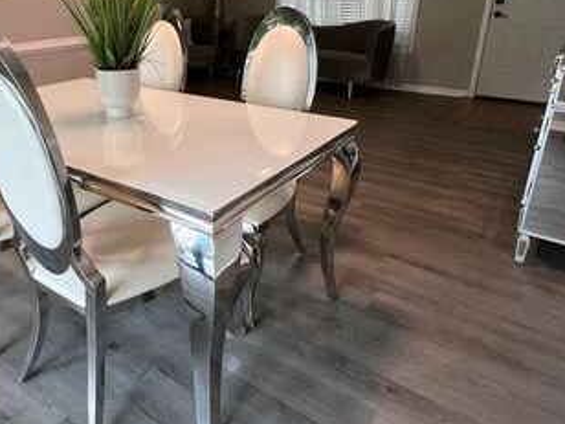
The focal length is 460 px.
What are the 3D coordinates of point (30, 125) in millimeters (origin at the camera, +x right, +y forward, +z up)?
(-531, 873, 180)

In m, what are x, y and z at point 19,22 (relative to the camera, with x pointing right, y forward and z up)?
(-1.60, 2.44, 1.15)

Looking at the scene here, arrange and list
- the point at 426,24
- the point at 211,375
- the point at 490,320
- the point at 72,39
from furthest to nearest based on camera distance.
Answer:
1. the point at 426,24
2. the point at 72,39
3. the point at 490,320
4. the point at 211,375

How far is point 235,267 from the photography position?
1190 mm

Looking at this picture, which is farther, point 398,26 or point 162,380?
point 398,26

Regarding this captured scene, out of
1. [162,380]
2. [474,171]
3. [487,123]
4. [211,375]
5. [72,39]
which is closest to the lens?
[211,375]

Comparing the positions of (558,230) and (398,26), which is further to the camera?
(398,26)

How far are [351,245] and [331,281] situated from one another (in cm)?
49

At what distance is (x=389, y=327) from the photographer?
1.88 meters

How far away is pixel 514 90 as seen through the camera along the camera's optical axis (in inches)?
209

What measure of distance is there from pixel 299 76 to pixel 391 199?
1242 mm

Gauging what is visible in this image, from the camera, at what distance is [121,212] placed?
59.9 inches

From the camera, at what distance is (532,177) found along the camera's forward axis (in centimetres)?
233

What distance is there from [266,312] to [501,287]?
3.30ft

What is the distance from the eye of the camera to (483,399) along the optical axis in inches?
64.7

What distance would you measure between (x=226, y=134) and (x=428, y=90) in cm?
468

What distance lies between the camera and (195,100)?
1.86 m

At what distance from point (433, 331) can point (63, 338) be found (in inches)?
52.7

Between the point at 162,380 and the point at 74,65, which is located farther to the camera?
the point at 74,65

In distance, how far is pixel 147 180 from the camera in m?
1.11

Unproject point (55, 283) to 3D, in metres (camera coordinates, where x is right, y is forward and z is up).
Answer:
(-0.63, 1.21, -0.19)

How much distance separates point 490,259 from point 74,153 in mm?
1923

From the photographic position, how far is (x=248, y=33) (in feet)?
19.3
